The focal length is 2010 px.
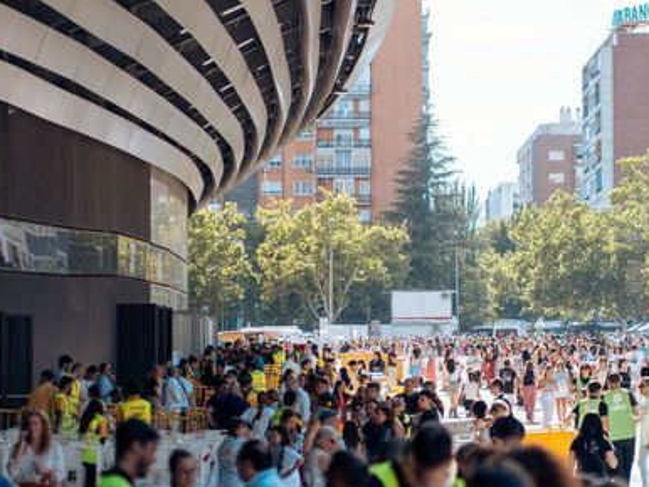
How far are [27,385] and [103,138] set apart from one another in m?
5.97

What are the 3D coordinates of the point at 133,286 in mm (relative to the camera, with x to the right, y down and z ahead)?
(-4045, 908, 42801)

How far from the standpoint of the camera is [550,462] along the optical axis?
7.53 m

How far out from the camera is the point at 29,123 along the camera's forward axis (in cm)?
3268

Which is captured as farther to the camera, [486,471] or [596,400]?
[596,400]

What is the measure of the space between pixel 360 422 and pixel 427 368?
38782mm

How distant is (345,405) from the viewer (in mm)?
28045

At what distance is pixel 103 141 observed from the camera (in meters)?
37.5

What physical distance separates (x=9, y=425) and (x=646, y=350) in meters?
45.1

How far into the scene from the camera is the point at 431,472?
344 inches

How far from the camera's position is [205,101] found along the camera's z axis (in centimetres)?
4188

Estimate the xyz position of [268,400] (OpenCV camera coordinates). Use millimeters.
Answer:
(-620, 1731, 22223)

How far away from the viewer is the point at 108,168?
130 ft

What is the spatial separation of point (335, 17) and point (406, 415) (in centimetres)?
1633

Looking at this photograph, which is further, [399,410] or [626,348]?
[626,348]

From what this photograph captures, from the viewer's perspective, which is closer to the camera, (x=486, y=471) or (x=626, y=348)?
(x=486, y=471)

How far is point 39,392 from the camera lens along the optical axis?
24.3 meters

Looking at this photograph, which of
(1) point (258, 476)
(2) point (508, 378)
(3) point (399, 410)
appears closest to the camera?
(1) point (258, 476)

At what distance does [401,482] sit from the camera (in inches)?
390

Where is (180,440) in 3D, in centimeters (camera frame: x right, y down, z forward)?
(-140, 192, 1964)

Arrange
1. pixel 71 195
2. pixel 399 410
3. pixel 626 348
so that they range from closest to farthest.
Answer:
pixel 399 410, pixel 71 195, pixel 626 348

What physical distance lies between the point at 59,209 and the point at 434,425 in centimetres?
2618

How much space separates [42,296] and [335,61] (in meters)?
14.1
